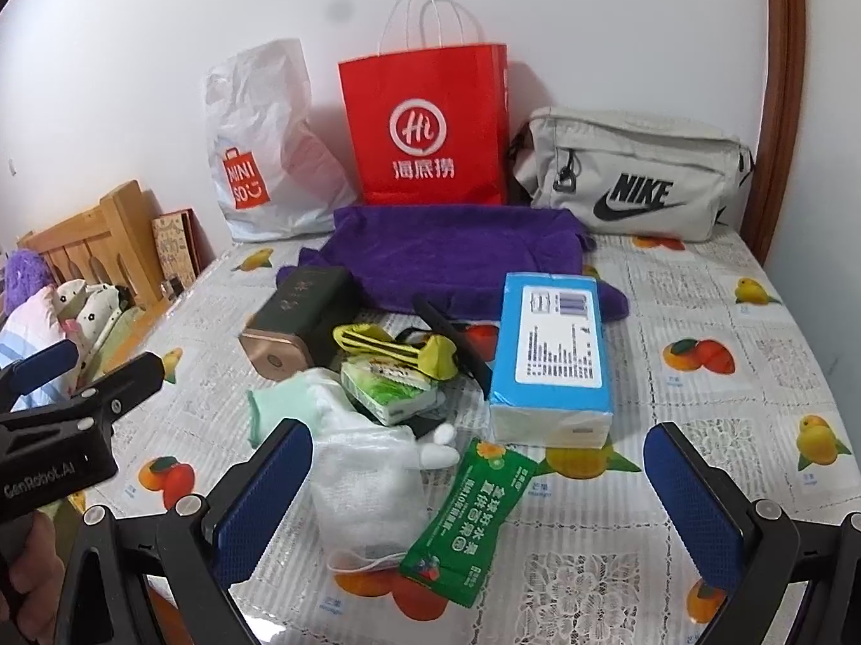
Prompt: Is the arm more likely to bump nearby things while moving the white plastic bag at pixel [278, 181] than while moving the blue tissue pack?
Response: yes

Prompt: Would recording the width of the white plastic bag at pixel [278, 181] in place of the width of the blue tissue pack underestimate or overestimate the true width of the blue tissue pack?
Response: overestimate

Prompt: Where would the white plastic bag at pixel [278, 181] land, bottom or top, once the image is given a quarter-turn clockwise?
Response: top

